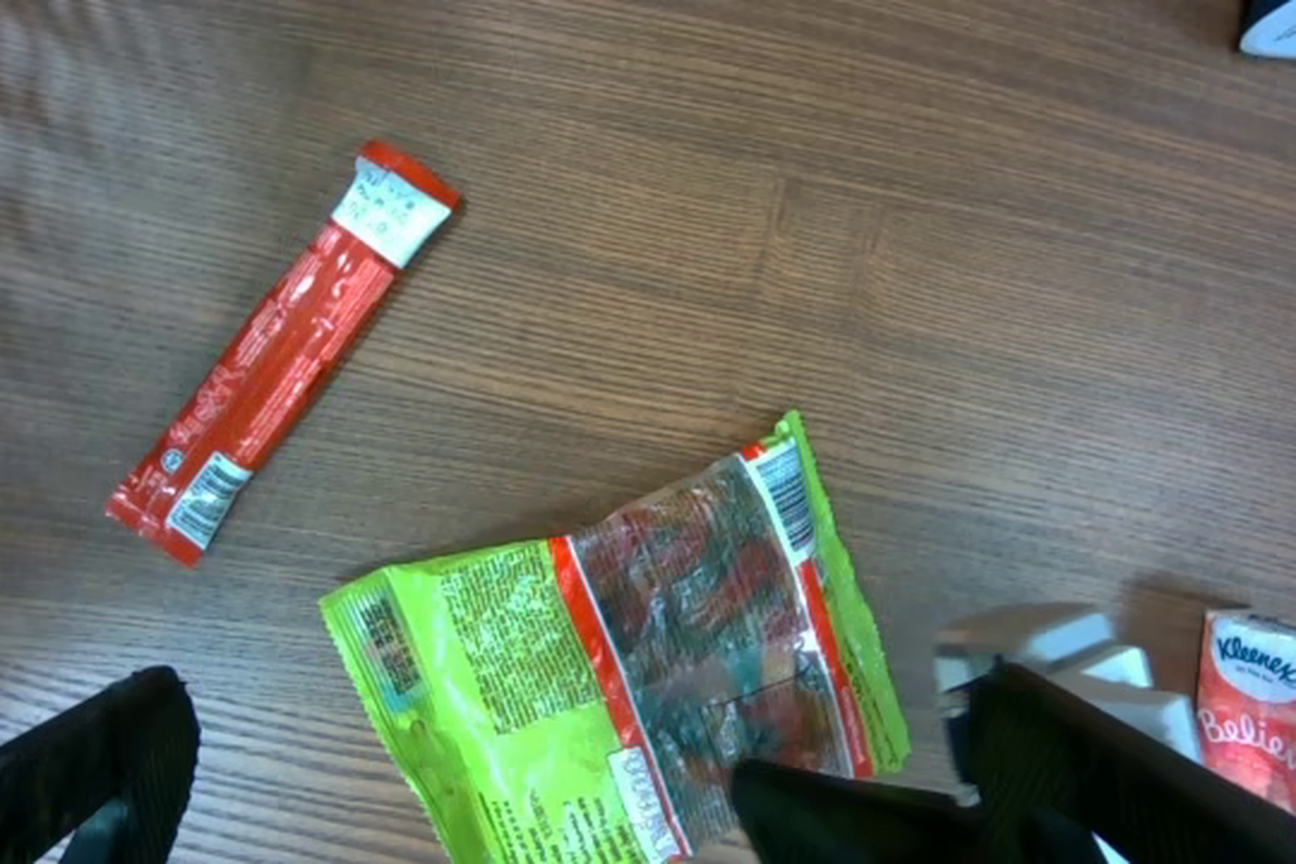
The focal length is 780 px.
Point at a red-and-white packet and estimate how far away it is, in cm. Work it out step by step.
Position in the image: (171, 500)
Endpoints: (149, 537), (418, 164)
Size in the image = sqrt((418 - 149)**2 + (537 - 164)**2) = 460 px
Real size ~ 15.2 cm
Depth = focal length * real size / size in the image = 780 * 15.2 / 460 = 25.8 cm
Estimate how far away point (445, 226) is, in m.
0.260
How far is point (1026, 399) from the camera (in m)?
0.289
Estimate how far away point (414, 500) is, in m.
0.269
